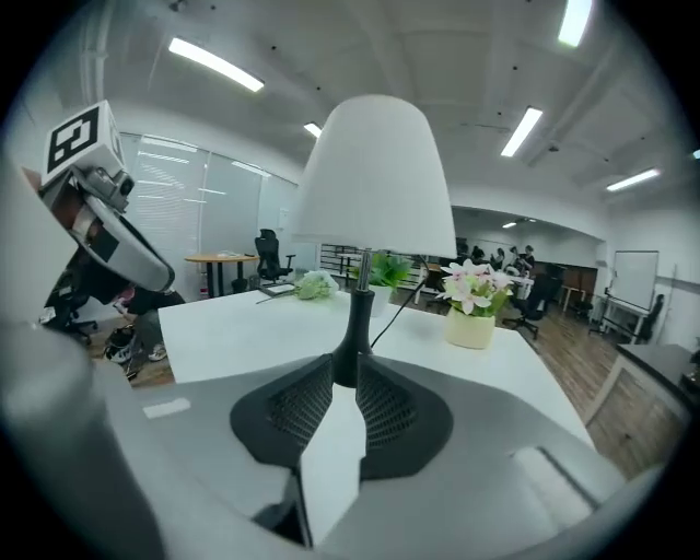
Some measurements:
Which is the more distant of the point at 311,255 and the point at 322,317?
The point at 311,255
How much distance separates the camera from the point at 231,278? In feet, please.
Approximately 8.2 ft
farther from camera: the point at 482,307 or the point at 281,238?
The point at 281,238
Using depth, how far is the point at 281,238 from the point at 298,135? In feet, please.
Approximately 8.1 ft
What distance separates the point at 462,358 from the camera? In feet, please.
Approximately 0.9 ft
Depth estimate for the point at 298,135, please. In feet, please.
Approximately 9.7 ft
